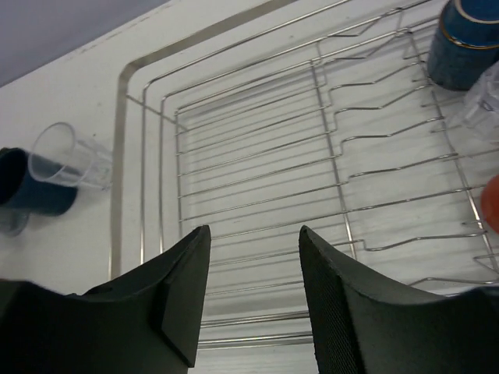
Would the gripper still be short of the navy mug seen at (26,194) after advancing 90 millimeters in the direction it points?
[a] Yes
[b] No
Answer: a
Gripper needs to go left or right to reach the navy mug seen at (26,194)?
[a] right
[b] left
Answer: b
